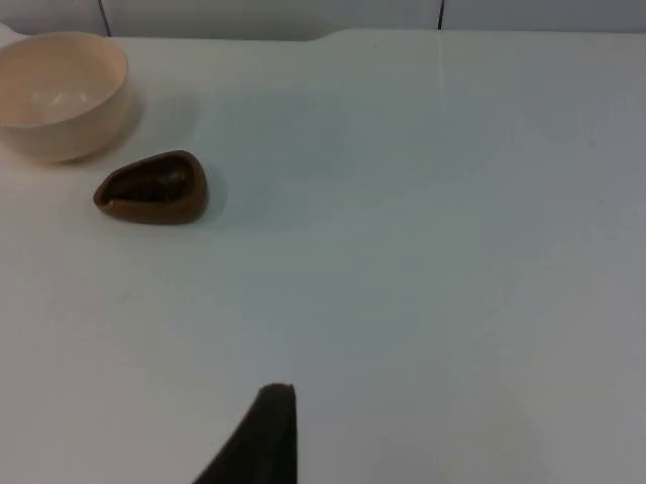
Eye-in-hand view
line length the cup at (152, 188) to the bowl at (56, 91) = 18.7 cm
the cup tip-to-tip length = 9.2 cm
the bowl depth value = 62.6 cm
